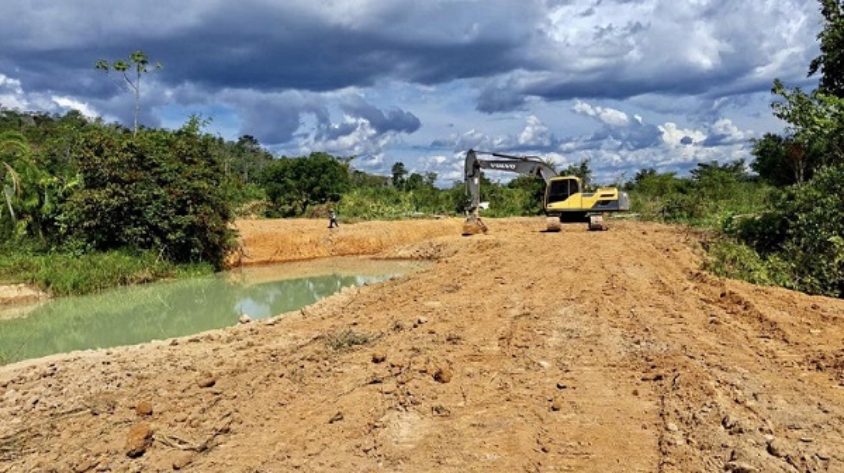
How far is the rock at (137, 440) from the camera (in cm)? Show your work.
Opposite edges: (138, 423), (138, 456)
Real span ≈ 27.1 cm
Span in the image = 456 - 423 = 33 px
Focal length ≈ 620 px
Distance from the camera = focal length · real span / span in the image = 620 · 27.1 / 33 = 509.2 cm
